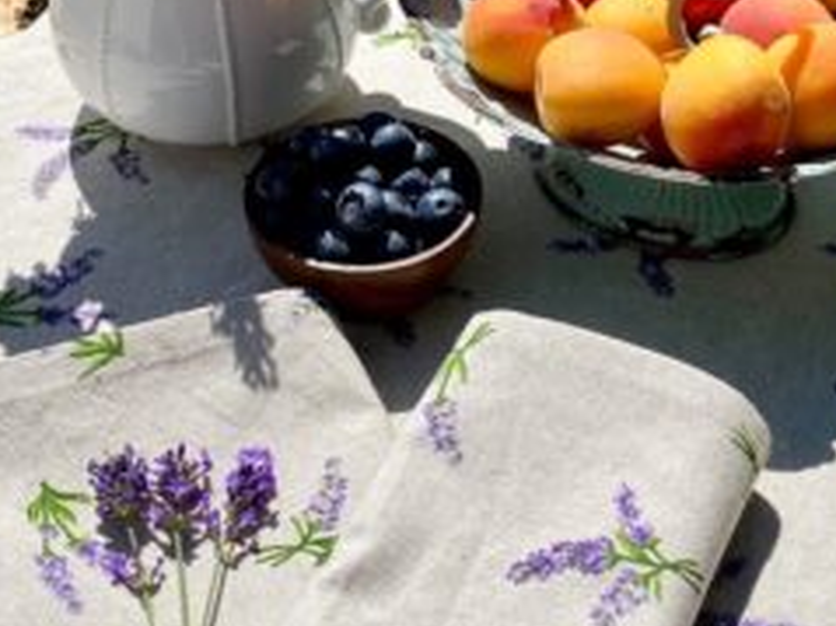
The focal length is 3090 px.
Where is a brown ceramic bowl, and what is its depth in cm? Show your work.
Pixel: (365, 278)
Endpoints: (260, 253), (477, 225)
Apparent size = sqrt((477 - 260)^2 + (253 - 225)^2) = 219 px
True size ≈ 9.3 cm
Distance = focal length * true size / apparent size = 3090 * 9.3 / 219 = 131.2 cm
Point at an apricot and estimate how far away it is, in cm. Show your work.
Pixel: (725, 106)
Endpoints: (711, 173), (732, 36)
Apparent size = sqrt((732 - 711)^2 + (173 - 36)^2) = 139 px
True size ≈ 5.7 cm
Distance = focal length * true size / apparent size = 3090 * 5.7 / 139 = 126.7 cm
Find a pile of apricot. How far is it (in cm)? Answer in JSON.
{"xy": [732, 36], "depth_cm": 130.6}
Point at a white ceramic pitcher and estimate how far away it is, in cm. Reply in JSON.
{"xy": [225, 8], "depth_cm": 136.3}
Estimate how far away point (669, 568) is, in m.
1.187
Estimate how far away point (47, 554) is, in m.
1.201
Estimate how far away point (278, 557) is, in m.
1.205
